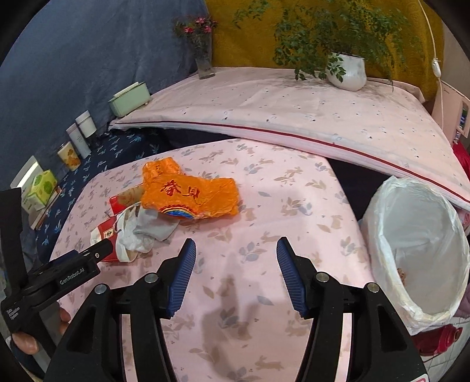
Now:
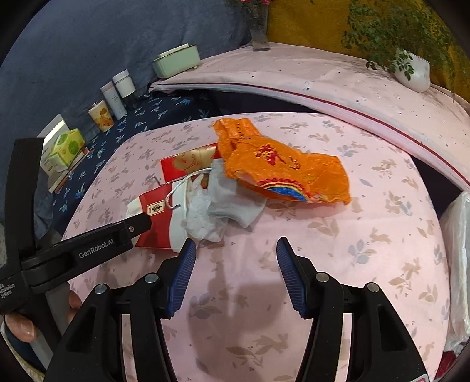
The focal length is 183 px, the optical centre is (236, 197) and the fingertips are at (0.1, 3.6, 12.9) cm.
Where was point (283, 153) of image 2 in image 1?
[184, 184]
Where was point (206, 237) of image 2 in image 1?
[135, 249]
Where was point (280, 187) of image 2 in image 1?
[173, 210]
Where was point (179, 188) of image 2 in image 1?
[120, 218]
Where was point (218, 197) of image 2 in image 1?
[144, 222]
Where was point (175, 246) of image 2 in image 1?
[120, 257]
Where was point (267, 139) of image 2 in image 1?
[173, 176]
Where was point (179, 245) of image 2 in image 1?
[122, 256]
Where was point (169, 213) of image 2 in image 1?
[115, 235]
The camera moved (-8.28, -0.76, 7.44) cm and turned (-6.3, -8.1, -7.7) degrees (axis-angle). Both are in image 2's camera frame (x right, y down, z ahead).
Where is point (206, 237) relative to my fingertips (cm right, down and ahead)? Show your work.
In image 1: (135, 249)
Lens distortion: too large to triangulate
Depth ≈ 16.1 cm
Right of the camera = (x − centre x) × depth / focal length = (206 − 236) × 16.1 / 183 = -2.6 cm
Down from the camera = (y − centre y) × depth / focal length = (237 − 197) × 16.1 / 183 = 3.5 cm
From the fingertips = (right, down, depth) − fingertips = (-2.6, 3.5, 16.1) − (0.1, 3.6, 12.9) = (-2.7, -0.1, 3.2) cm
Between the fingers? no
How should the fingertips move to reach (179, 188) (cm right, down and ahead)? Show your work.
In image 1: (120, 218)
Lens distortion: too large to triangulate
Depth ≈ 19.0 cm
Right of the camera ≈ -6.1 cm
Down from the camera ≈ -1.0 cm
From the fingertips = (right, down, depth) − fingertips = (-6.1, -1.0, 19.0) − (0.1, 3.6, 12.9) = (-6.2, -4.6, 6.1) cm
Between the fingers? no
